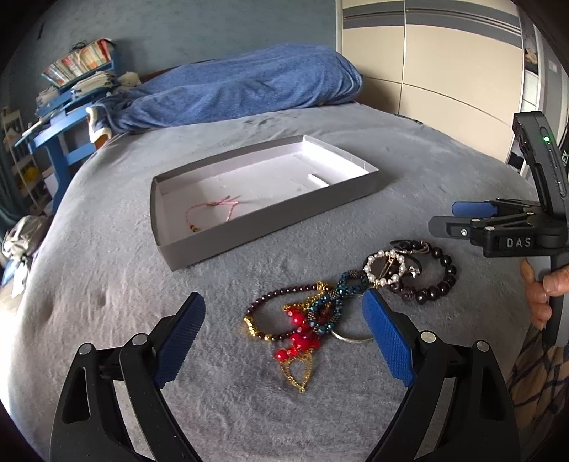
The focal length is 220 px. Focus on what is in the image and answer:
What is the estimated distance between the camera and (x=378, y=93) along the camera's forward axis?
4.502ft

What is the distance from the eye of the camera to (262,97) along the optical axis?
0.853 meters

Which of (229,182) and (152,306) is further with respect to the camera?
(229,182)

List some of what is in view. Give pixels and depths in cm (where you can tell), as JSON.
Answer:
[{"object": "pearl ring", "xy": [386, 267]}, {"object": "pink string bracelet", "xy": [210, 210]}, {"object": "black bead bracelet", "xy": [430, 281]}, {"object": "blue duvet", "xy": [242, 92], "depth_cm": 82.5}, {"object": "grey shallow box", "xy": [285, 217], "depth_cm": 23.1}, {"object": "gold heart pendant", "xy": [297, 341], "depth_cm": 14.2}]

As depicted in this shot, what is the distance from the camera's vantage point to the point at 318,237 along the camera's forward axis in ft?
0.759

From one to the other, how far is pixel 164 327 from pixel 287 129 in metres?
0.598

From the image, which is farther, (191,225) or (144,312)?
(191,225)

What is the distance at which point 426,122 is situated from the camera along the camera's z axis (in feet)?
3.619

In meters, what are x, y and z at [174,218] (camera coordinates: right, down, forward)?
(-0.147, -0.022, 0.265)

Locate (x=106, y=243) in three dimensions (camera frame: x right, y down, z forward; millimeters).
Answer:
(-250, 11, 231)

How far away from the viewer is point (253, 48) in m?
1.274

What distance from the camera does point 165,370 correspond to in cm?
6.0

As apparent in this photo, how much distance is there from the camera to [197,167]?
0.327m

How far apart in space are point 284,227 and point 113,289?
0.680ft

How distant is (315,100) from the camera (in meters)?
0.886

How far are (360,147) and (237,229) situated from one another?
0.389 meters

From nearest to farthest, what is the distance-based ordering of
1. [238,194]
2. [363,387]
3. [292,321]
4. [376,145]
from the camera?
1. [363,387]
2. [292,321]
3. [238,194]
4. [376,145]

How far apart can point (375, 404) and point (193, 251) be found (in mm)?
197
